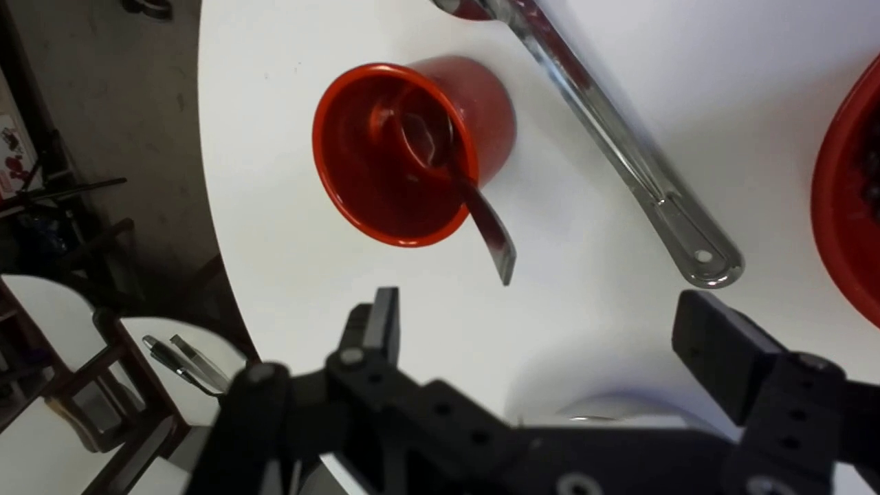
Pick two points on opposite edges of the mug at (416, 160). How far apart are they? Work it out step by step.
Physical size ~ 8.8 cm
Endpoints: (406, 66), (425, 245)
Size in the image = sqrt((425 - 406)**2 + (245 - 66)**2) = 180 px
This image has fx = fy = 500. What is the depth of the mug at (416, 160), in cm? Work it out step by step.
Depth = focal length * physical size / size in the image = 500 * 8.8 / 180 = 24.4 cm
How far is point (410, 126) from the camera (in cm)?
30.7
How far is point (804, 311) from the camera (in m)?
0.269
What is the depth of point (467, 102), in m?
0.241
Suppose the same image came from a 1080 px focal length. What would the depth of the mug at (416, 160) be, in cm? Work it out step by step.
Depth = focal length * physical size / size in the image = 1080 * 8.8 / 180 = 52.8 cm
